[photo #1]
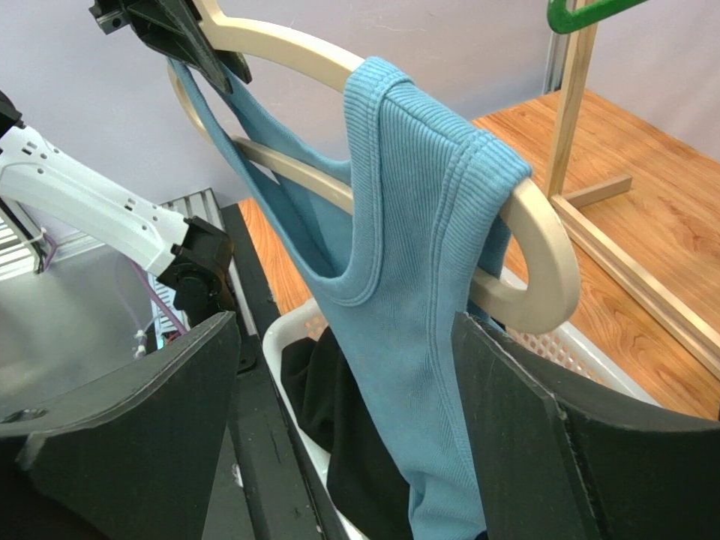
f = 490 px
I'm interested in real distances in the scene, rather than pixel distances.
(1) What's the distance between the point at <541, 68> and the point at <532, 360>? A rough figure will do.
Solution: 103 cm
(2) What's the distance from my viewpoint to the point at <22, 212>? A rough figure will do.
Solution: 76 cm
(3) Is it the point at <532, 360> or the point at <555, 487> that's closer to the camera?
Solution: the point at <555, 487>
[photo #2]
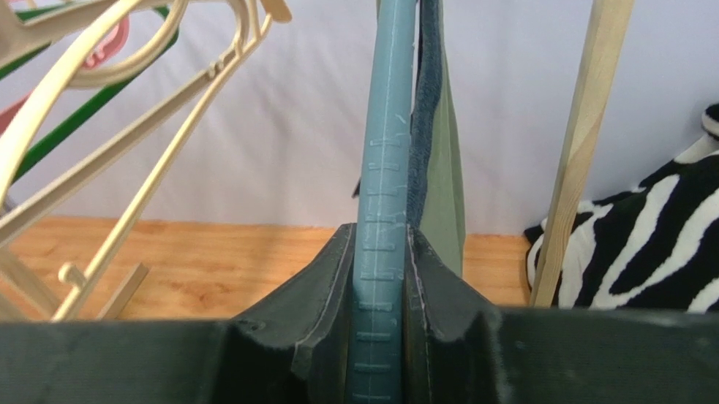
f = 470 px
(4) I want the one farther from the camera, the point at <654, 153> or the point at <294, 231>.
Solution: the point at <294, 231>
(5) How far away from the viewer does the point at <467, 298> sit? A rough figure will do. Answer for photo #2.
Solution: 9 cm
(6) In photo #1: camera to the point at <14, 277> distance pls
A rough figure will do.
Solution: 77 cm
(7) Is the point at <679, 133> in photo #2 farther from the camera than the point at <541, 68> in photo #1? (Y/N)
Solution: N
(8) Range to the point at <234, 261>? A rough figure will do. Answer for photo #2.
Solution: 79 cm
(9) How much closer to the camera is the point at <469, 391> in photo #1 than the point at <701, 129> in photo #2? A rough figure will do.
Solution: 43 cm
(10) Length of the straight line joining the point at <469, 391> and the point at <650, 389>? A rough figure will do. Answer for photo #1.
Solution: 49 cm
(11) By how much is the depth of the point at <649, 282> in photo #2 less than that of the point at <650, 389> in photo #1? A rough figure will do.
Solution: 8 cm
